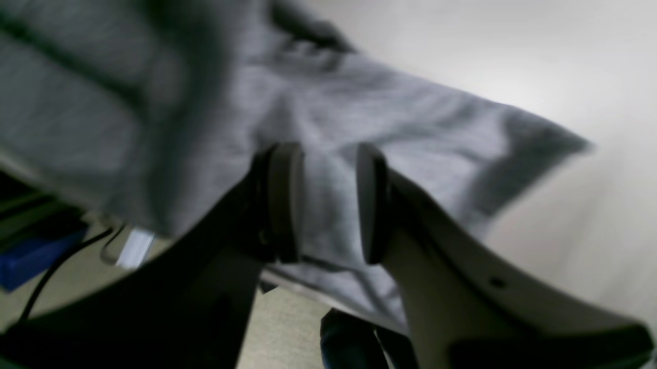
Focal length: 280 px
camera depth of the spot at [135, 126] - 0.181 m
the spot at [170, 145] z-depth - 0.188 m
the spot at [182, 79] or the spot at [509, 211] farther away - the spot at [509, 211]
